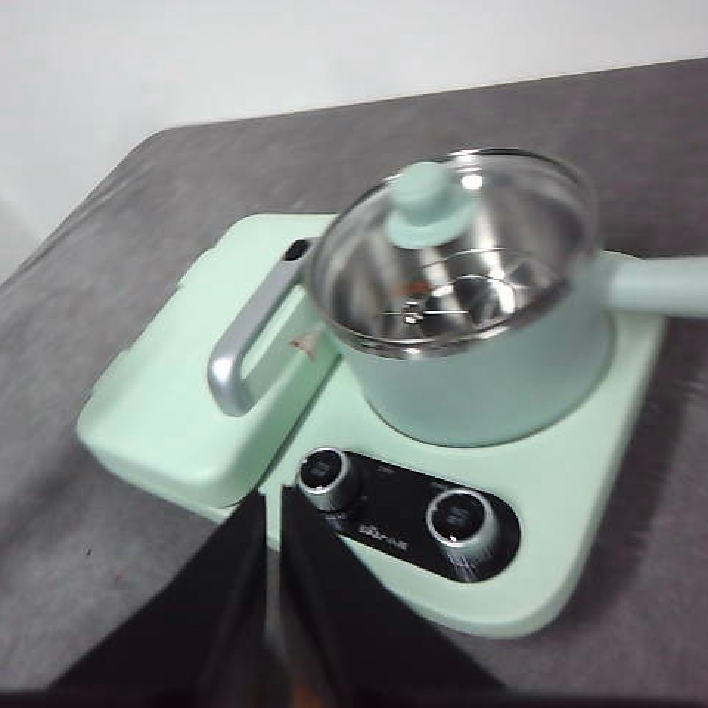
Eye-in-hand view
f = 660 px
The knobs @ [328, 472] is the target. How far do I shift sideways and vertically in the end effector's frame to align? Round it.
right: 3 cm / down: 13 cm
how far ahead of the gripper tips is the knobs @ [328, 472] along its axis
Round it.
23 cm
